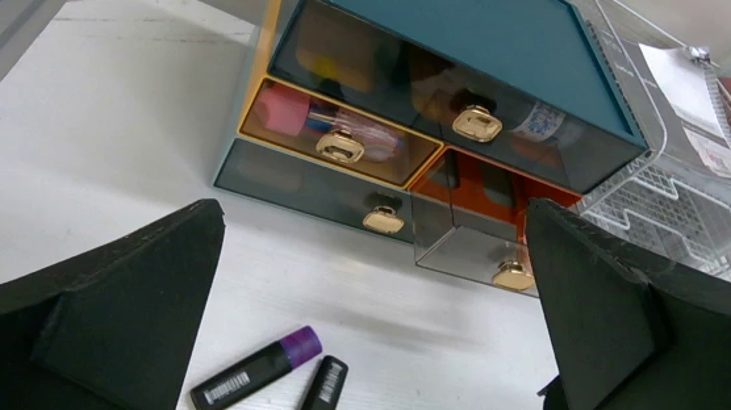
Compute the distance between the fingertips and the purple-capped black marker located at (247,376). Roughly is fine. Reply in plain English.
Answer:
About 12 in from the purple-capped black marker located at (247,376).
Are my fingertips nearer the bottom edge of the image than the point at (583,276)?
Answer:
No.
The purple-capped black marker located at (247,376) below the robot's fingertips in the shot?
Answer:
Yes.
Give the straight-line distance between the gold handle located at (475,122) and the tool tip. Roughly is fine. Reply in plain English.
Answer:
About 11 in from the gold handle located at (475,122).
